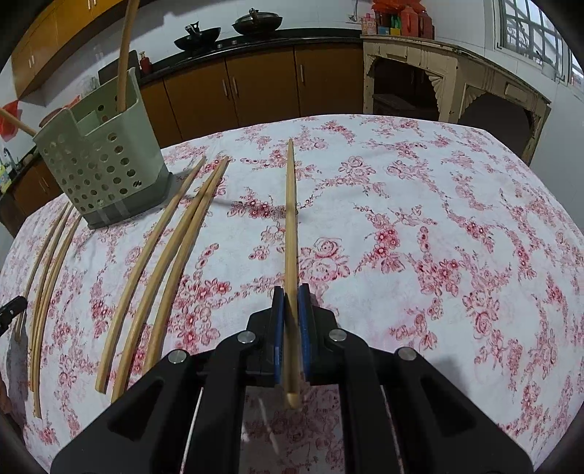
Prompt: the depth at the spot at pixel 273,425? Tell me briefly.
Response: The camera sees the spot at pixel 273,425 at a depth of 0.082 m.

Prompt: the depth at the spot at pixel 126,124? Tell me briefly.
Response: The camera sees the spot at pixel 126,124 at a depth of 0.137 m.

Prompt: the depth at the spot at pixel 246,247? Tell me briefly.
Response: The camera sees the spot at pixel 246,247 at a depth of 0.157 m.

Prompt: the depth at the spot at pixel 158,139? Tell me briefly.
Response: The camera sees the spot at pixel 158,139 at a depth of 1.151 m.

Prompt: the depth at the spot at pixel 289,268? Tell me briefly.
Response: The camera sees the spot at pixel 289,268 at a depth of 0.139 m.

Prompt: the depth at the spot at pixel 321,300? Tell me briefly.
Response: The camera sees the spot at pixel 321,300 at a depth of 0.127 m.

